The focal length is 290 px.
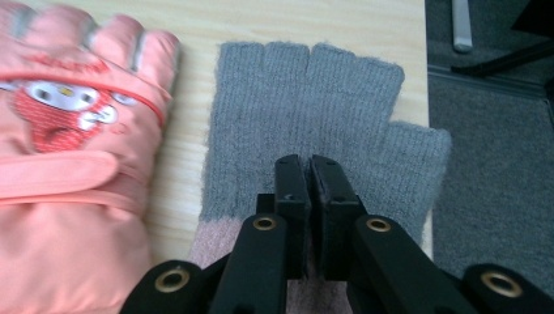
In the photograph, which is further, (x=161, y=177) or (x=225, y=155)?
(x=161, y=177)

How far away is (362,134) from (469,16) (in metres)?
1.46

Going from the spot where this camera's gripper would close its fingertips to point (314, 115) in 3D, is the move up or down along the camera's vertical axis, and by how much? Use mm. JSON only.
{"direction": "up", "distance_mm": 27}

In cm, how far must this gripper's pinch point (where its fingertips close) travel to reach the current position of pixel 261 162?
2.9

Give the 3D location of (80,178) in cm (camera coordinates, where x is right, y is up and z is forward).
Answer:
(-7.7, -0.9, 11.0)

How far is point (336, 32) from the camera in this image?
0.22 m

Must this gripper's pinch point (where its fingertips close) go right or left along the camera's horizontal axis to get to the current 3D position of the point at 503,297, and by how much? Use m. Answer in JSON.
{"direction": "right", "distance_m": 0.032}

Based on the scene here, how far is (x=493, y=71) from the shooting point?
1031mm

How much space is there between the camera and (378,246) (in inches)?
2.40

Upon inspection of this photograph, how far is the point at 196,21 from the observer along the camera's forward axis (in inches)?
8.99

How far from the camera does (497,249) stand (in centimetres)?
77.4

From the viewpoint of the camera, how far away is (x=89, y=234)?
0.10 m

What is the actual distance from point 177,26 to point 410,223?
0.22 meters

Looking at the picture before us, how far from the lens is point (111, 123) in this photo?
136 millimetres

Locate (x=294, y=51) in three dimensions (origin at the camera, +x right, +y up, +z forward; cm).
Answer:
(1.0, 5.7, 15.4)

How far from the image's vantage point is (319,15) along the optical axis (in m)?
0.23

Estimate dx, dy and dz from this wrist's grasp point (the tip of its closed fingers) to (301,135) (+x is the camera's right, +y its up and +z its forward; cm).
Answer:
(0.3, 1.7, 3.0)

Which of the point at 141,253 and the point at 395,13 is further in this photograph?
the point at 395,13

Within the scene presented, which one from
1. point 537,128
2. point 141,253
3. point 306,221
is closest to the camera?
point 306,221

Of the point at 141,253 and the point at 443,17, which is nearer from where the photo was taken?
the point at 141,253

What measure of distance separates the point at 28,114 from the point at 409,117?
204mm

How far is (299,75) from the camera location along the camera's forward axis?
0.15 m

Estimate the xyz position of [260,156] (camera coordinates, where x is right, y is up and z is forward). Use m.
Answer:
(-0.008, 0.000, 0.138)

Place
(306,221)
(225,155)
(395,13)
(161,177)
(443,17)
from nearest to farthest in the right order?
(306,221) → (225,155) → (161,177) → (395,13) → (443,17)

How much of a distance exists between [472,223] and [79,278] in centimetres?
96.0

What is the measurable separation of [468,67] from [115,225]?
130.2 centimetres

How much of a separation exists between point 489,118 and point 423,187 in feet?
3.62
